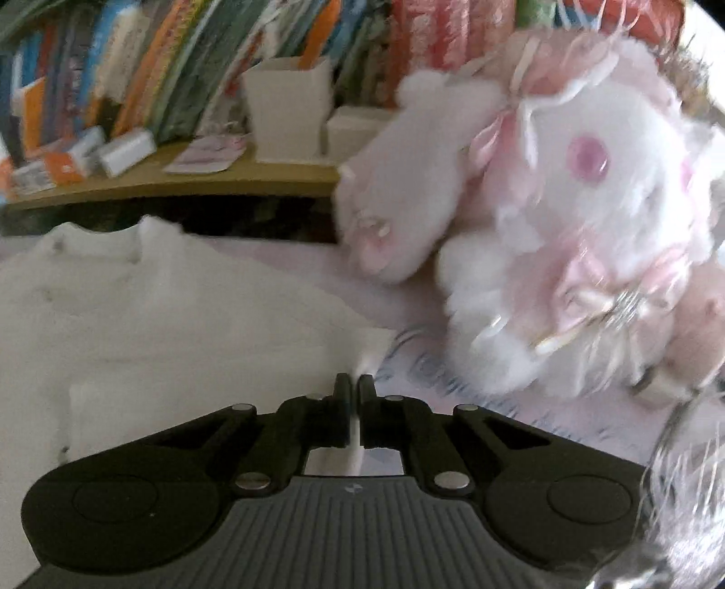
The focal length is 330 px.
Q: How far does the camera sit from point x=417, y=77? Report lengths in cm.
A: 15.7 cm
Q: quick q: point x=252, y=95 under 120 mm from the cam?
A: nope
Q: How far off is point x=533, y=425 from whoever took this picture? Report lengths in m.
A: 0.156 m
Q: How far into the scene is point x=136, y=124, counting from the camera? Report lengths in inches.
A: 9.9 in
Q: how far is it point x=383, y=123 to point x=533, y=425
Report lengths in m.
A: 0.206 m
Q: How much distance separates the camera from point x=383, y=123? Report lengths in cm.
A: 20.1 cm
